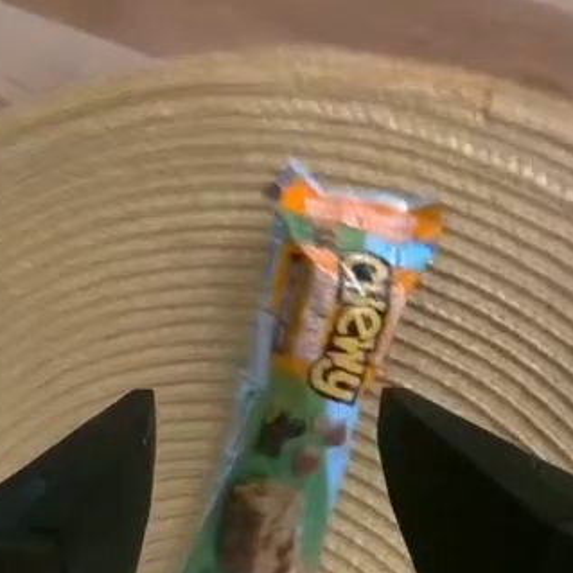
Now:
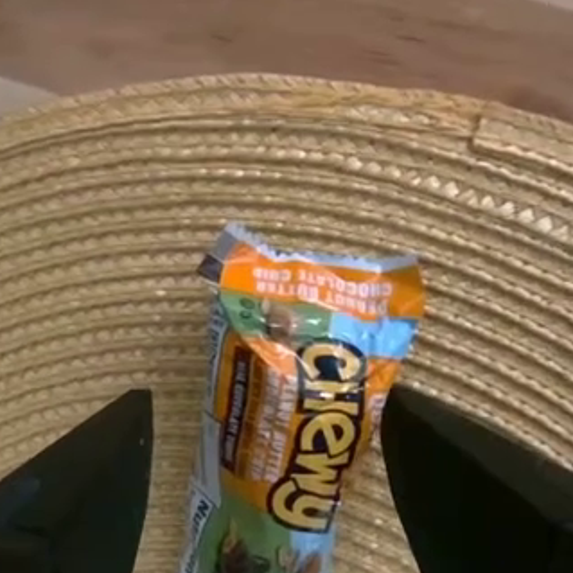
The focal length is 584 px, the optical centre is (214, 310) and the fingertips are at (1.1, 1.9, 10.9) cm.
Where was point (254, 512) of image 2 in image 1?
[296, 383]
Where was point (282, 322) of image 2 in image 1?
[329, 236]
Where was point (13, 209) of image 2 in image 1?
[112, 148]
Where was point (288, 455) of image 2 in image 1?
[327, 337]
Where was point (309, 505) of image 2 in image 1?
[342, 379]
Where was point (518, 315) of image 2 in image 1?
[515, 253]
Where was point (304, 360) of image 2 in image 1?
[344, 264]
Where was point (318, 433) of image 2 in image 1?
[352, 322]
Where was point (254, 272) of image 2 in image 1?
[307, 200]
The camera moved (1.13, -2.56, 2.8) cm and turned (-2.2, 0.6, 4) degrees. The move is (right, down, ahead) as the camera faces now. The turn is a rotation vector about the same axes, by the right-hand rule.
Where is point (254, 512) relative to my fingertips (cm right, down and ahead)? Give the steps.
In image 1: (296, 383)
Lens distortion: small
Without the rotation = (296, 383) rotated by (2.2, -0.6, -4) degrees = (294, 355)
Shift in y = 355 - 512 = -157 px
Pixels from centre = 355 - 310 = 45 px
Depth = (focal length × move down - pixels from centre × move ahead) / shift = (584 × (-2.56) - 45 × 2.8) / (-157) = (-1495.04 - 126) / (-157) = -1621.04 / (-157) = 10.3 cm
Right of the camera = (x - centre x) × depth / focal length = (254 - 214) × 10.3 / 584 = 0.7 cm
Down from the camera = (y - centre y) × depth / focal length = (512 - 310) × 10.3 / 584 = 3.6 cm
From the fingertips = (right, down, depth) - fingertips = (0.7, 3.6, 10.3) - (1.1, 1.9, 10.9) = (-0.4, 1.7, -0.6) cm
Between the fingers? maybe
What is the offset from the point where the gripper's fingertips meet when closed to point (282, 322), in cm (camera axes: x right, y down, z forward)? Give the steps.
In image 1: (329, 236)
Lens distortion: small
Without the rotation = (329, 236) rotated by (2.2, -0.6, -4) degrees = (317, 206)
Shift in y = 206 - 322 = -116 px
Pixels from centre = 206 - 310 = -104 px
Depth = (focal length × move down - pixels from centre × move ahead) / shift = (584 × (-2.56) - (-104) × 2.8) / (-116) = (-1495.04 - (-291.2)) / (-116) = -1203.84 / (-116) = 10.4 cm
Right of the camera = (x - centre x) × depth / focal length = (282 - 214) × 10.4 / 584 = 1.2 cm
Down from the camera = (y - centre y) × depth / focal length = (322 - 310) × 10.4 / 584 = 0.2 cm
From the fingertips = (right, down, depth) - fingertips = (1.2, 0.2, 10.4) - (1.1, 1.9, 10.9) = (0.1, -1.7, -0.5) cm
Between the fingers? maybe
